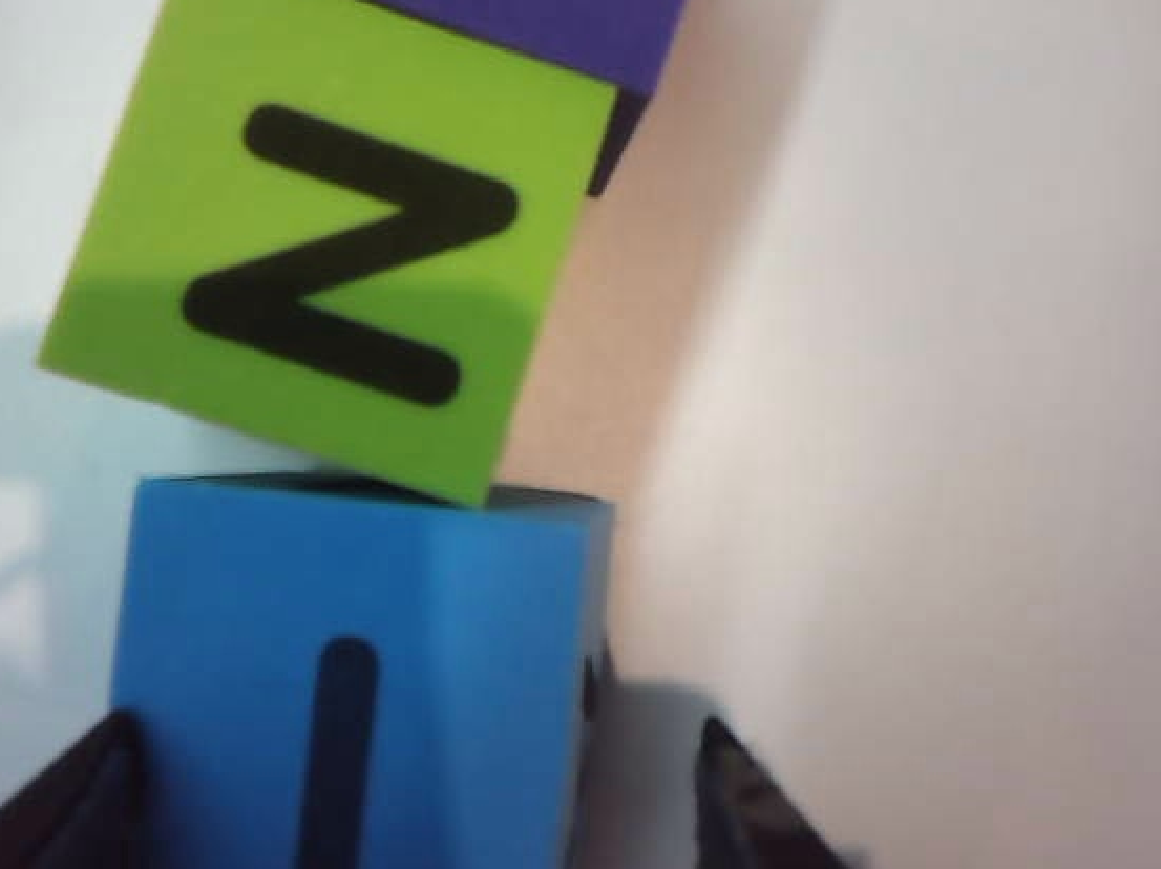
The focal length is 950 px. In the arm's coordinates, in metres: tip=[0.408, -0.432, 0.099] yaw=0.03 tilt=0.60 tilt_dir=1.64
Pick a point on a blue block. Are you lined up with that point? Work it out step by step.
Blue block: pixel (355, 674)
Where the gripper would land if lowered straight down: (417, 744)
Offset right in the picture ≈ -0.007 m
Offset up in the picture ≈ 0.006 m
Picture right, in the arm's axes = (cos(yaw), sin(yaw)) = (cos(0.03), sin(0.03)) = (1.000, 0.030)
Picture up, in the arm's axes = (-sin(yaw), cos(yaw)) = (-0.030, 1.000)
Move = offset right × picture right + offset up × picture up = -0.007 × (1.000, 0.030) + 0.006 × (-0.030, 1.000) = (-0.007, 0.006) m
Target = tip + move = (0.408, -0.432) + (-0.007, 0.006) = (0.401, -0.426) m
Distance to move = √((-0.007)² + 0.006²) = 0.009 m
Lined up (within 0.02 m)? 0.009 < 0.02, so yes
